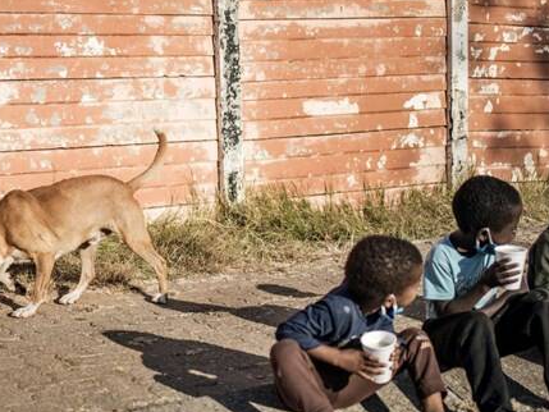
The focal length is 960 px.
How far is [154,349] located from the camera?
531 centimetres

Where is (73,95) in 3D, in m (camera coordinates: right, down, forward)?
(-1.63, -0.90, 7.71)

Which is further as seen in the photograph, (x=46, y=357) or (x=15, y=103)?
(x=15, y=103)

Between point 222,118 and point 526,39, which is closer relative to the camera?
point 222,118

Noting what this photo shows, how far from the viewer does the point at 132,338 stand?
18.3 ft

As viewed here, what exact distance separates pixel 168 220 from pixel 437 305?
395 centimetres

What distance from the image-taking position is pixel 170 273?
729cm

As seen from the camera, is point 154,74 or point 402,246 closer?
point 402,246

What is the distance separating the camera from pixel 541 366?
200 inches

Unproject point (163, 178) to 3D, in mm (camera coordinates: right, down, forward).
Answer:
(-945, -234, 8094)

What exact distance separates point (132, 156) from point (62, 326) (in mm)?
2370

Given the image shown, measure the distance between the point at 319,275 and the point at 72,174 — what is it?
85.9 inches

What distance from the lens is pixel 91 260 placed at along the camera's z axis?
22.3 ft

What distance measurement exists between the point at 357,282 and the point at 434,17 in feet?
19.0

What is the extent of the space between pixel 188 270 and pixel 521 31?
459cm

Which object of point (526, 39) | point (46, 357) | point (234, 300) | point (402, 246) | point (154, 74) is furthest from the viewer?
point (526, 39)

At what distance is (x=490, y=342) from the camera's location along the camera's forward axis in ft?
13.7

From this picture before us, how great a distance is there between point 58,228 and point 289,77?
2.99 m

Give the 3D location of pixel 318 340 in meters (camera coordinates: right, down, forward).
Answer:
(0.18, 0.57, 4.04)

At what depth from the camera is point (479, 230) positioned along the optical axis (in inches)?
176

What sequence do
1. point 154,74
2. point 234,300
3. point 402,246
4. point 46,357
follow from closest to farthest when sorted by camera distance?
point 402,246, point 46,357, point 234,300, point 154,74

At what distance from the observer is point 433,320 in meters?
4.41

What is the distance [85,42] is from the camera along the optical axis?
7.72 meters
